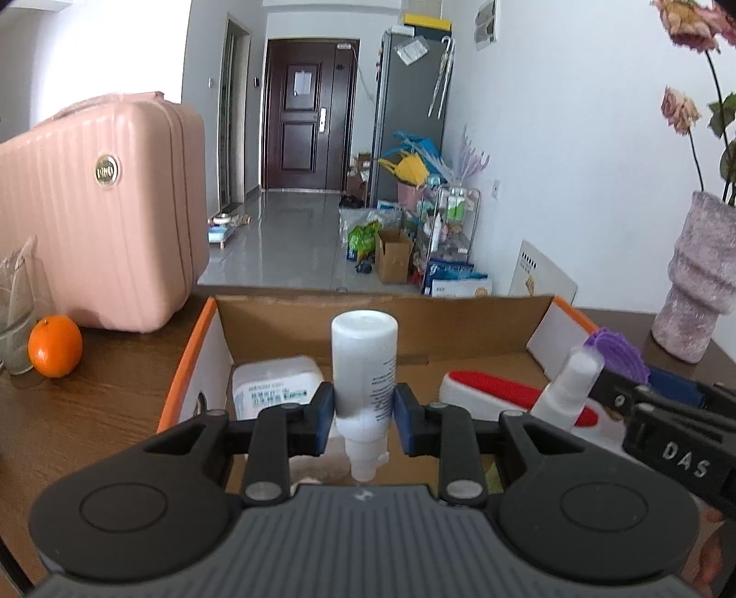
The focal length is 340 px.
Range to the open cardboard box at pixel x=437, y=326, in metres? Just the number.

0.314

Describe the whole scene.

A black gripper is in front of an open box with orange edges that holds assorted items, on a dark brown surface. A pink suitcase and an orange fruit are on the left, and a textured vase with flowers is on the right. Behind them, a hallway with a shiny floor and some clutter leads to a dark door.

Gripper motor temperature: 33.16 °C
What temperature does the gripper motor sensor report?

33.16 °C

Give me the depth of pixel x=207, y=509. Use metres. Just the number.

0.050

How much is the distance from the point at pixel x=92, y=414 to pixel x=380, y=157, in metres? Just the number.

2.794

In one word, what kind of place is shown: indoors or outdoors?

Indoors

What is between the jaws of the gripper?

A white plastic bottle is between the gripper's jaws.

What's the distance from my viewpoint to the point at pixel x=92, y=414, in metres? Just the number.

0.215

